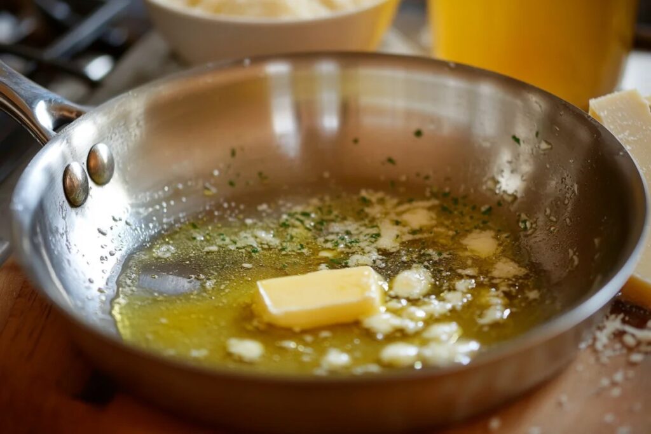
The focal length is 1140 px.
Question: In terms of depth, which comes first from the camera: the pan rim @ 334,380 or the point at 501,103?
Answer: the pan rim @ 334,380

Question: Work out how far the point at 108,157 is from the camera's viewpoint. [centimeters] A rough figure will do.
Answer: I'd say 58 cm.

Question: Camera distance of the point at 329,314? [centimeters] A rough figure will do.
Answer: Around 50 cm.

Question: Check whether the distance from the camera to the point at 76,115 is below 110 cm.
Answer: Yes.

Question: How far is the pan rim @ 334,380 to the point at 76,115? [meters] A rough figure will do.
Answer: 0.23 m or so.

